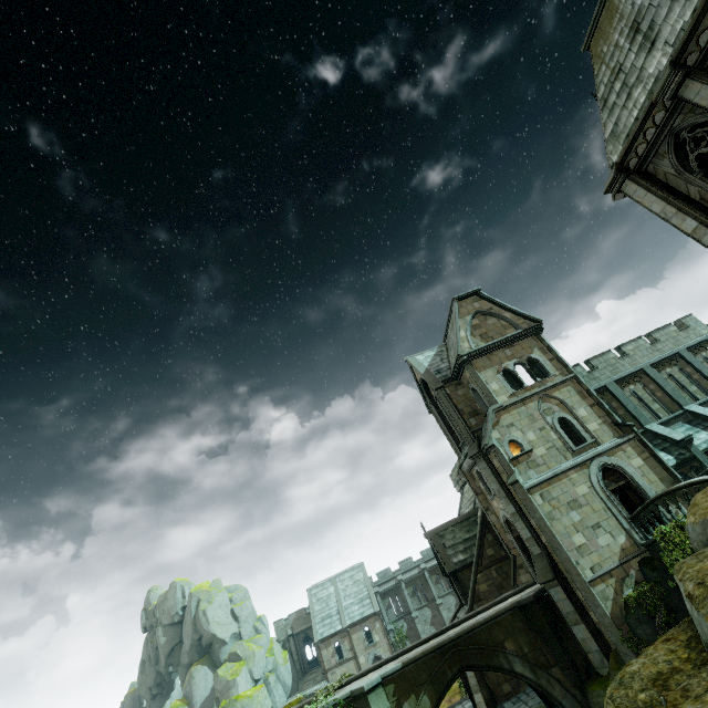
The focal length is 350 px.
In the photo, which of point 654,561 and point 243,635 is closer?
point 654,561

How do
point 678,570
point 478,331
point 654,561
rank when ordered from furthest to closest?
1. point 478,331
2. point 654,561
3. point 678,570

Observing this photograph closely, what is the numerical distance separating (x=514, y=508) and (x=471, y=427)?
5405mm

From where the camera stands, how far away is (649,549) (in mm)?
16922

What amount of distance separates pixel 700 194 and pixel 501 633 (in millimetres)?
20987

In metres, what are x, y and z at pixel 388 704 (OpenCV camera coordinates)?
(1.65, 16.54, 16.72)

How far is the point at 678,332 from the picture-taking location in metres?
26.5

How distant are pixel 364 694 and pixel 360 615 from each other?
108 ft

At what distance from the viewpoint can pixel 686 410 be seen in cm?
2325

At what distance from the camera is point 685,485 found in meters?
13.9

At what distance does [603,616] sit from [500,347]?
48.7ft

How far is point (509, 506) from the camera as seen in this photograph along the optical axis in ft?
68.1

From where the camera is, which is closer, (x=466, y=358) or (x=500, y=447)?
(x=500, y=447)

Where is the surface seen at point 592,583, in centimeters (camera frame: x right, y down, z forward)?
(1119, 1077, 1661)

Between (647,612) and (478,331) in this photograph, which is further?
(478,331)

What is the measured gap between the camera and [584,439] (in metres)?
20.6

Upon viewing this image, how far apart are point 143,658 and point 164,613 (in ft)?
47.9

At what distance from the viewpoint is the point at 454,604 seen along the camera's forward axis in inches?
1898

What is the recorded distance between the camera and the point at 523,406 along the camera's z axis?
71.9 feet

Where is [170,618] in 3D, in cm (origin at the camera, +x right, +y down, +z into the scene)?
(-2562, 3707, 4953)

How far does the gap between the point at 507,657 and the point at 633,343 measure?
22360 mm

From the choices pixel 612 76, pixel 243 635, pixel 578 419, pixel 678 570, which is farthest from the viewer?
pixel 243 635
